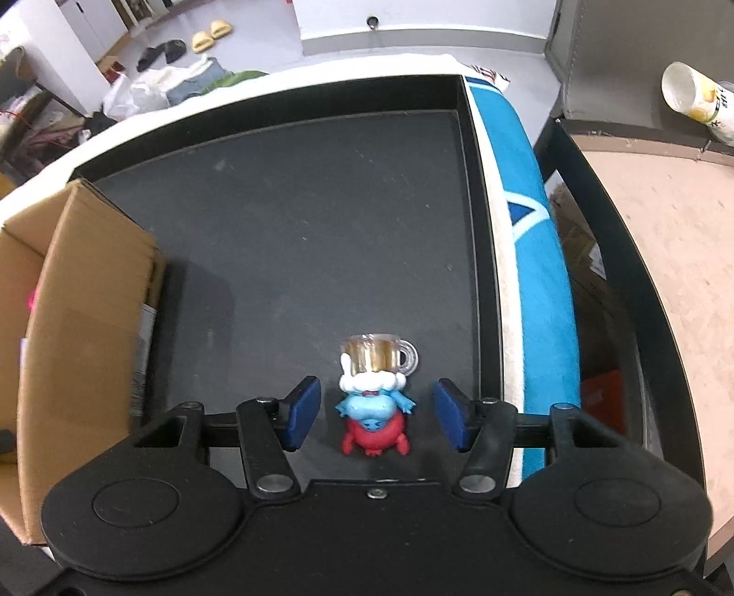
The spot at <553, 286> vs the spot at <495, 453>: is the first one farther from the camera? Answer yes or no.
yes
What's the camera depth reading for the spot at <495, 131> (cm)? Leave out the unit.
22.4
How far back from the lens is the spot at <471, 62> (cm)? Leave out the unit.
94.2
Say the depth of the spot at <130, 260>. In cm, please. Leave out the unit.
17.1
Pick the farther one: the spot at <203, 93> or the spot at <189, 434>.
spot at <203, 93>
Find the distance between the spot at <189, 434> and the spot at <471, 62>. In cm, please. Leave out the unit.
127.9
